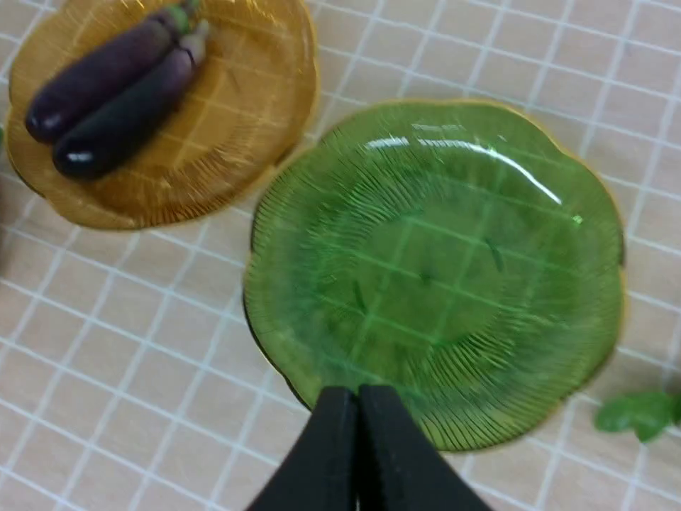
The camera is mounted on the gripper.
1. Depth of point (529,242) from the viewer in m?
The distance from the camera to point (529,242) is 0.454 m.
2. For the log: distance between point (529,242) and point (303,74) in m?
As the crow flies, point (529,242) to point (303,74) is 0.212 m.
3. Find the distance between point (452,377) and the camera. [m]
In this image, the depth of point (452,377) is roughly 0.430 m.
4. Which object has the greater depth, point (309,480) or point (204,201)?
Comparing point (309,480) with point (204,201), the object at greater depth is point (204,201).
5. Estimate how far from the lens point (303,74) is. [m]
The camera sees point (303,74) at a depth of 0.500 m.
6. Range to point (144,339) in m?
The camera depth at point (144,339) is 0.464 m.
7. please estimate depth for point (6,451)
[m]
The range from the camera to point (6,451) is 0.450 m.
